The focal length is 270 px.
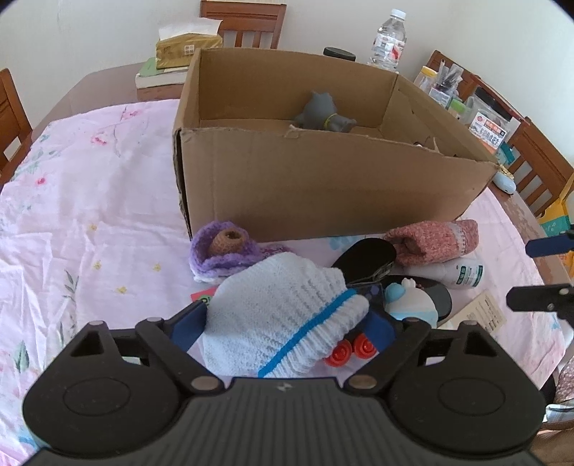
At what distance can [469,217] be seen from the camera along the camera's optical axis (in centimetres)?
30.5

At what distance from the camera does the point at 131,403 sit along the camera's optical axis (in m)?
0.045

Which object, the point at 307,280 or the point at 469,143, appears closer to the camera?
the point at 307,280

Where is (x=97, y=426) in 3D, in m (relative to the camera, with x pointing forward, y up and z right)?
(0.035, -0.039, -0.039)

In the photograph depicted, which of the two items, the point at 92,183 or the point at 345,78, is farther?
the point at 345,78

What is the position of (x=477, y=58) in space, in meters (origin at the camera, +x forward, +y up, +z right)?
(0.837, 0.923, 0.975)

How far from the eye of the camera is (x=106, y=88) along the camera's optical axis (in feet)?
1.243

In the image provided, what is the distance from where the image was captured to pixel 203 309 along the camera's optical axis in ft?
0.423

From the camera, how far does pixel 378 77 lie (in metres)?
0.312

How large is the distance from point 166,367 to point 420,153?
0.616 ft

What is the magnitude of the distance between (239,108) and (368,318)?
309mm

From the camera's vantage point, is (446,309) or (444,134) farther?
(444,134)

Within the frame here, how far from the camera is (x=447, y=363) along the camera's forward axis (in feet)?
0.198

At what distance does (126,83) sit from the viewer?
0.394 metres

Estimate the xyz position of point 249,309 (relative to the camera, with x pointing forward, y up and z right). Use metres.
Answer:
(0.122, -0.032, -0.016)

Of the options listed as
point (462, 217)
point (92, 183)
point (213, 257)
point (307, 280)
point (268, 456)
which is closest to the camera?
point (268, 456)

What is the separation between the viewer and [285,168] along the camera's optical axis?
0.512ft

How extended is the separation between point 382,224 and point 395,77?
24.9cm

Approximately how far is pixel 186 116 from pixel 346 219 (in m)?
0.144

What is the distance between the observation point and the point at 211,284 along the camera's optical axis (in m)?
0.187

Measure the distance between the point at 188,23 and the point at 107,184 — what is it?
396 millimetres

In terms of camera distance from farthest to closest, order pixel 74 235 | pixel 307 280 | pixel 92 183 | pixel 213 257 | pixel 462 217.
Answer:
pixel 462 217 → pixel 92 183 → pixel 74 235 → pixel 213 257 → pixel 307 280
